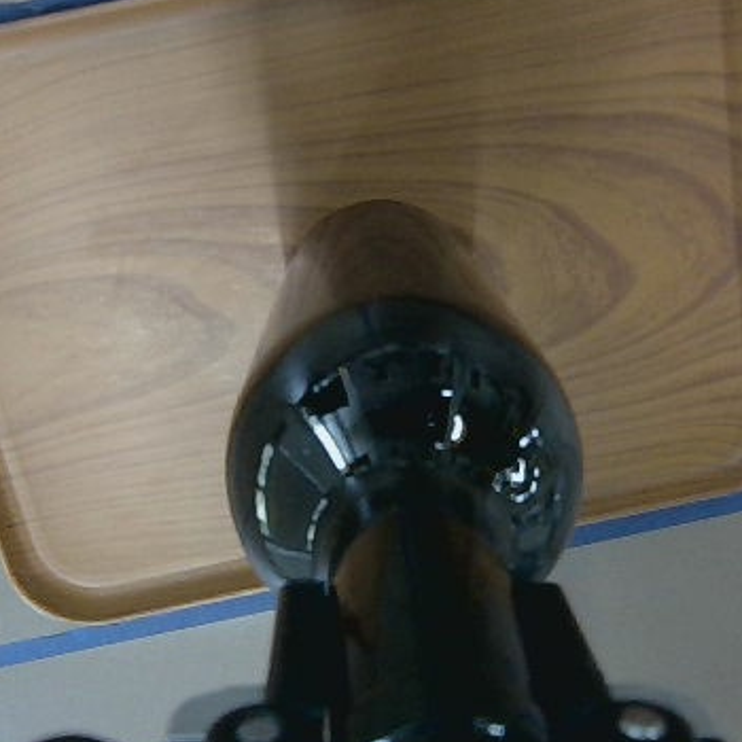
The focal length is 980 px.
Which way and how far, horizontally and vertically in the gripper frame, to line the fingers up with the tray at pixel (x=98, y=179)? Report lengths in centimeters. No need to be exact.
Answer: left 10, then up 8
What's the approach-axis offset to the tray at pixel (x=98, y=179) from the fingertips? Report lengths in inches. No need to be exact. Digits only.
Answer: 7
